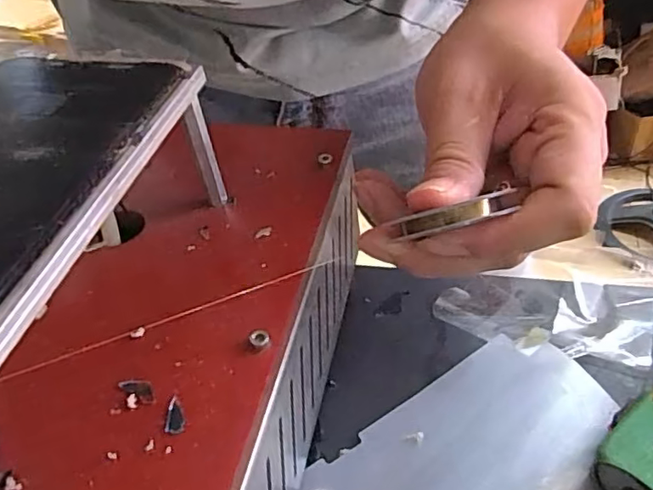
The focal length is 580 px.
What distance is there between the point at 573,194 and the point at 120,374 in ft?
0.515

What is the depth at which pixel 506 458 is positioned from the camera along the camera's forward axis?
0.728 feet

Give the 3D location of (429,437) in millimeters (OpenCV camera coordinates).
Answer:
(45, 83, 238)

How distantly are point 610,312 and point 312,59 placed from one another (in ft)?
0.884

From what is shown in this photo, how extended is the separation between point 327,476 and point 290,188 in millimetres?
123

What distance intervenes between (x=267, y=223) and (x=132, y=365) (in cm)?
7.6

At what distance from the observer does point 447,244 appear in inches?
7.92

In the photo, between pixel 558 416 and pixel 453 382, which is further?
pixel 453 382

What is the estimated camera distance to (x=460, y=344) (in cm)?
27.4

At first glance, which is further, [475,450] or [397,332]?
[397,332]

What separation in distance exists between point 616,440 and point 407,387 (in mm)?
94

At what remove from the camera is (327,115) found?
48.0 centimetres

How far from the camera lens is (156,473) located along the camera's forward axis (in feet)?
0.525

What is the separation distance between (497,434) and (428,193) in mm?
110

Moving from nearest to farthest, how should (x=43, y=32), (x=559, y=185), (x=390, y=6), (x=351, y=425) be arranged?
(x=559, y=185) → (x=351, y=425) → (x=390, y=6) → (x=43, y=32)

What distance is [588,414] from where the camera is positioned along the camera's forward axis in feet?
0.753

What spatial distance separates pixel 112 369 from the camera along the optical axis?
0.188 metres

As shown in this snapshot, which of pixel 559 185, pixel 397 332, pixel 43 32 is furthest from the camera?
pixel 43 32

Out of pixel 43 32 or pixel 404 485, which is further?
pixel 43 32

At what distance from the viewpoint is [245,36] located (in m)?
0.414

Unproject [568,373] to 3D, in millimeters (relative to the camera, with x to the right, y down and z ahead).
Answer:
(109, 58, 243)

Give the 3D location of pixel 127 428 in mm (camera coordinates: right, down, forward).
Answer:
(-57, 54, 172)

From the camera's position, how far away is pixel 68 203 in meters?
0.158
